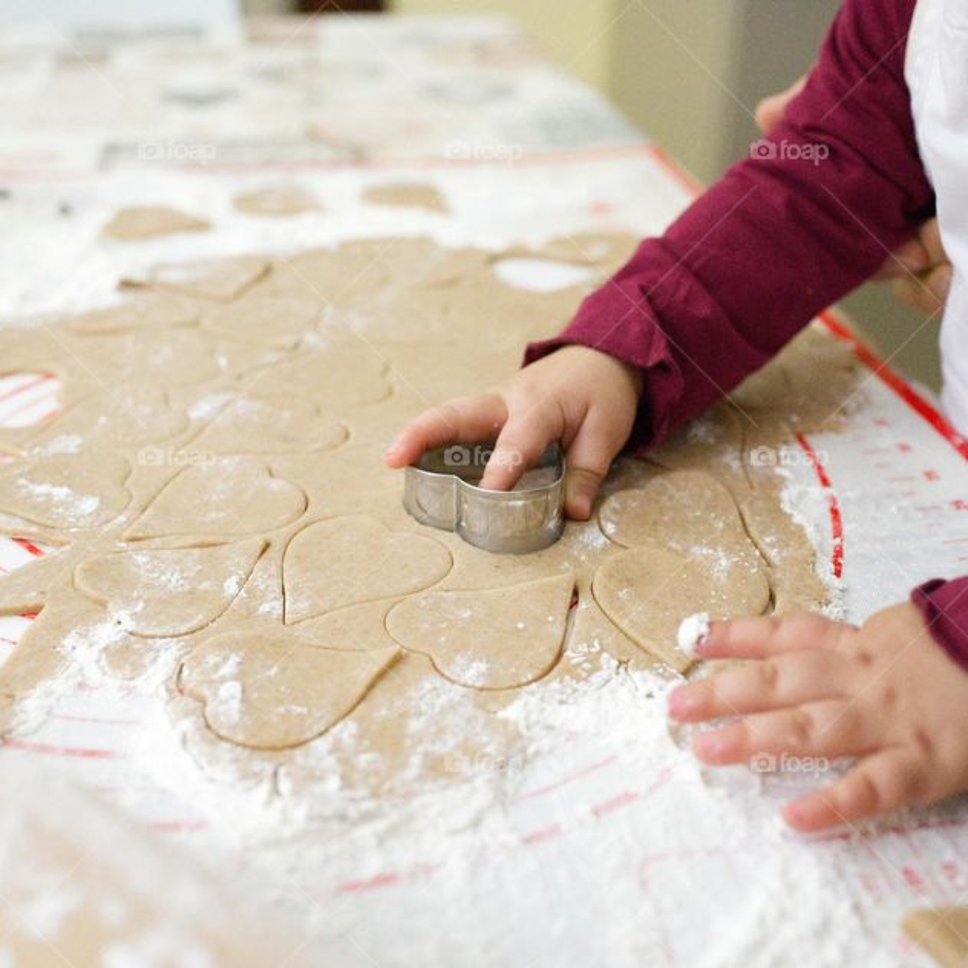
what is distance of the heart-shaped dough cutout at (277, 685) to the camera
0.431 m
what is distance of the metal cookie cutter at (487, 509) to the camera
0.488 m
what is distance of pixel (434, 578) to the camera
0.480 m
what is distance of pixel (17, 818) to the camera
0.345 m
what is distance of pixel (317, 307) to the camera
0.668 m
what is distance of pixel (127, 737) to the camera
0.419 m
